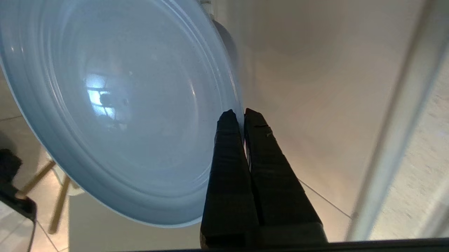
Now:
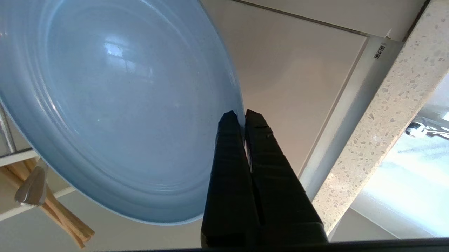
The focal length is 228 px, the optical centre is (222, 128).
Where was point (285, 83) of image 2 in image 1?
[333, 48]
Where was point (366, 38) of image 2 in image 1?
out of view
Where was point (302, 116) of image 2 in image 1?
[357, 81]
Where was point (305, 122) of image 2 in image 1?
[362, 88]
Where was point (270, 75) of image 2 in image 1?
[317, 44]
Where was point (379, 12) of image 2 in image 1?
out of view
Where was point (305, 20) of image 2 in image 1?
out of view
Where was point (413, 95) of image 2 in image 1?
out of view
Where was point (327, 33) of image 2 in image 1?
out of view
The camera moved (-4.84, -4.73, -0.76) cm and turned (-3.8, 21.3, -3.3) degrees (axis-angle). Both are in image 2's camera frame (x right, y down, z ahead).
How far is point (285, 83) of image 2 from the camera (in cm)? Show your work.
Same point in image 1: (333, 48)
Lens distortion: small
With the camera's turn undone = (333, 48) rotated by (3.8, -21.3, 3.3) degrees = (246, 43)
Disparity in y = 43 - 83 = -40 px
Pixels from centre = 43 - 128 = -85 px
Depth = (focal length · move down - pixels from centre · move ahead) / disparity = (228 · (-4.73) - (-85) · (-0.76)) / (-40) = (-1078.44 - 64.6) / (-40) = -1143.04 / (-40) = 28.6 cm
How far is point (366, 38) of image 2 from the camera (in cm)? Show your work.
Same point in image 1: out of view, so can't triangulate
Estimated depth ≈ 21.4 cm
